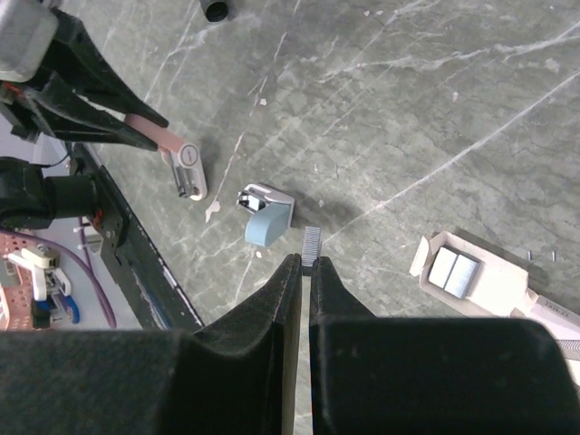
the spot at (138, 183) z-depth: 54.5 centimetres
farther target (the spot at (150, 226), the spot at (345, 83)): the spot at (150, 226)
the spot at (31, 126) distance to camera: 32.0 centimetres
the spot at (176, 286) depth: 49.7 centimetres
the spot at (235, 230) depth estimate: 40.6 centimetres
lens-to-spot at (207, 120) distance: 42.1 centimetres
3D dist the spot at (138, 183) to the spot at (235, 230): 21.1 centimetres
